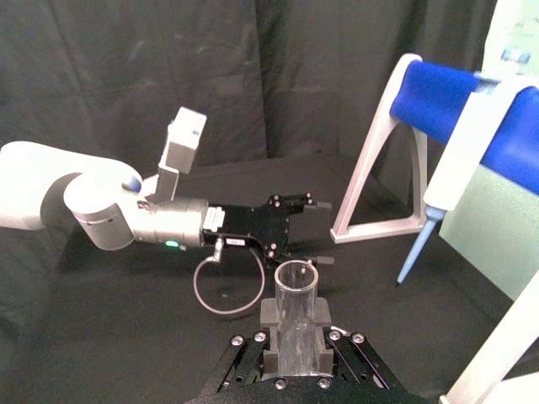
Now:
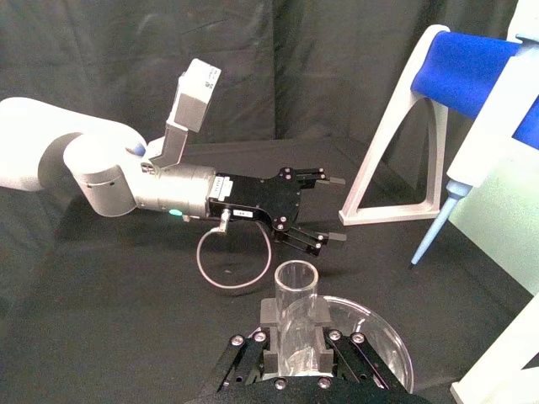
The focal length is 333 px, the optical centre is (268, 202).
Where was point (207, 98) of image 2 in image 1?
[196, 141]
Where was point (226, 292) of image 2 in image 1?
[223, 317]
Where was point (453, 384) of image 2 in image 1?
[441, 397]
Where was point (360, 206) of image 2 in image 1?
[350, 223]
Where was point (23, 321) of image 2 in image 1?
[30, 354]
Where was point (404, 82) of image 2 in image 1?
[384, 107]
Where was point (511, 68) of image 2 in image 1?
[472, 103]
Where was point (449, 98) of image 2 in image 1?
[423, 125]
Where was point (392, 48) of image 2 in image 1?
[376, 66]
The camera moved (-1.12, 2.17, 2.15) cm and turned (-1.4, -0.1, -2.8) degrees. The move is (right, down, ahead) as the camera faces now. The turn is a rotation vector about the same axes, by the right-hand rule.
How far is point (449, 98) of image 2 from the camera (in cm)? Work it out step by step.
Match in image 1: (423, 125)
Lens distortion: small
Corrected for the turn = (423, 125) rotated by (1.4, 0.1, 2.8) degrees = (428, 124)
Parallax in y = 124 - 98 = 26 px
Pixels from centre = 124 - 202 = -78 px
Depth = (focal length × move down - pixels from centre × move ahead) / parallax = (333 × 2.17 - (-78) × 2.15) / 26 = (722.61 - (-167.7)) / 26 = 890.31 / 26 = 34.2 cm
